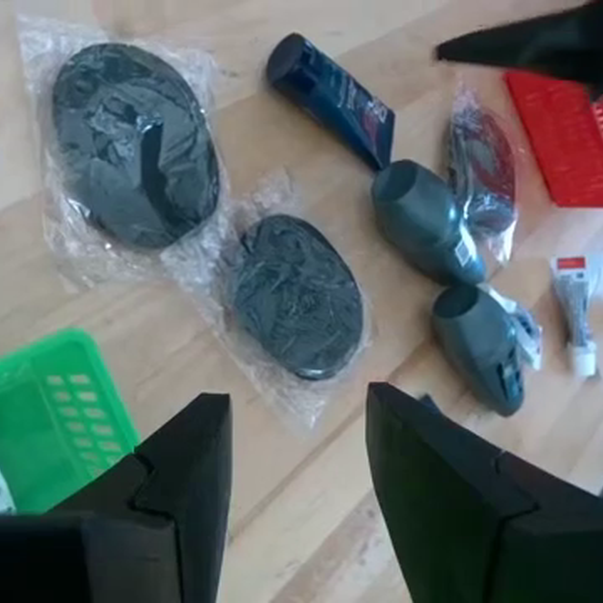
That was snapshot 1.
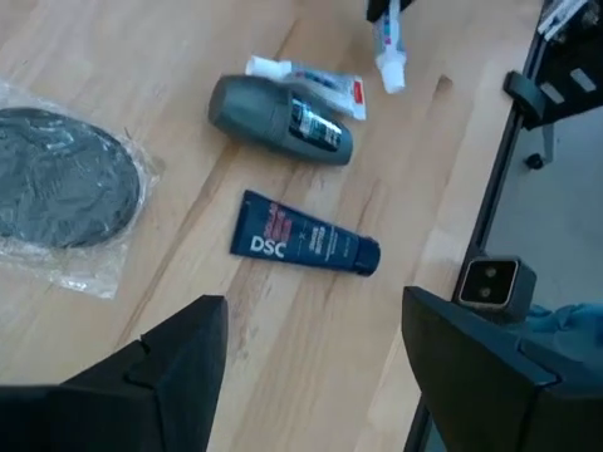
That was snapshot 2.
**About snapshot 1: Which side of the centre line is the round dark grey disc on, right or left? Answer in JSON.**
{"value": "left"}

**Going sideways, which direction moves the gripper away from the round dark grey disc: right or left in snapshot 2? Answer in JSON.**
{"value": "right"}

